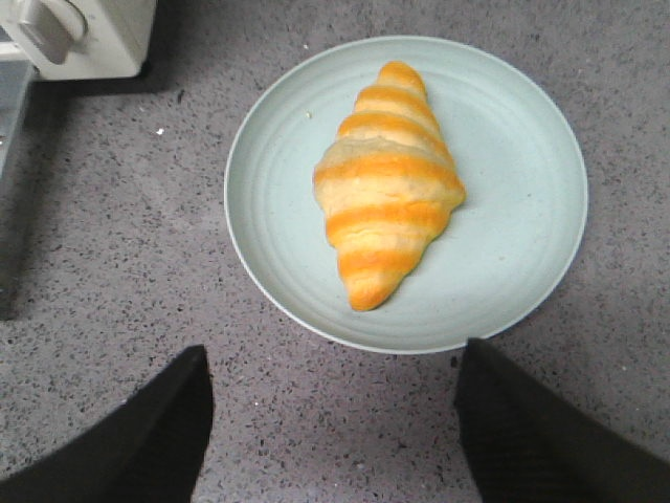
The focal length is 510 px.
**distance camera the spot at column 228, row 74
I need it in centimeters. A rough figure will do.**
Approximately 36 cm.

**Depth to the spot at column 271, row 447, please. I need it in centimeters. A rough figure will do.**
Approximately 26 cm.

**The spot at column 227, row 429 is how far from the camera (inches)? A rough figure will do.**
Approximately 11 in.

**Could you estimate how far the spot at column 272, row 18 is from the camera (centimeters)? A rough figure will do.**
Approximately 38 cm.

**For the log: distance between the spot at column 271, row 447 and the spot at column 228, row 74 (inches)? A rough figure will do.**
Approximately 10 in.

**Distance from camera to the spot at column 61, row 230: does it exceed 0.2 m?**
Yep.

